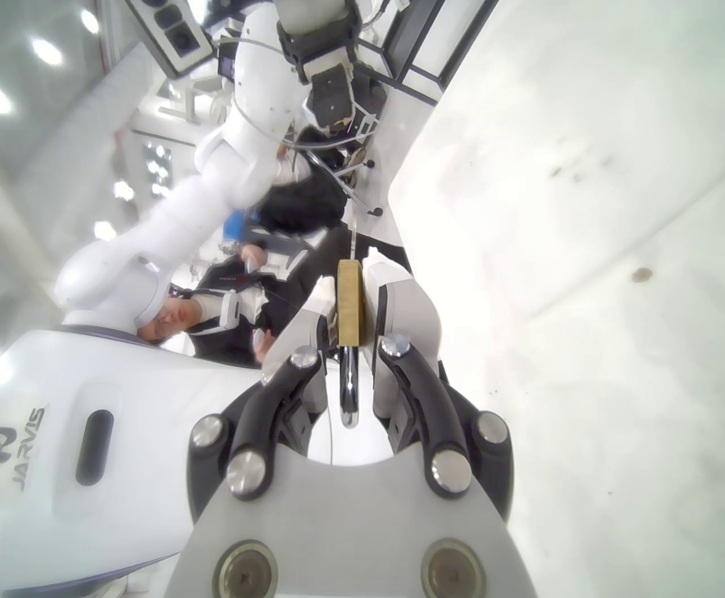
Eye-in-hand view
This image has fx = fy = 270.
Looking at the point at (331, 303) and the point at (160, 145), what sits nearer the lens is the point at (331, 303).
Seen from the camera, the point at (598, 530) lies further off than the point at (296, 460) by about 138 millimetres.
In camera coordinates, the point at (140, 116) has a depth of 3843 millimetres.
Looking through the camera, the point at (77, 525) is about 214 millimetres away.
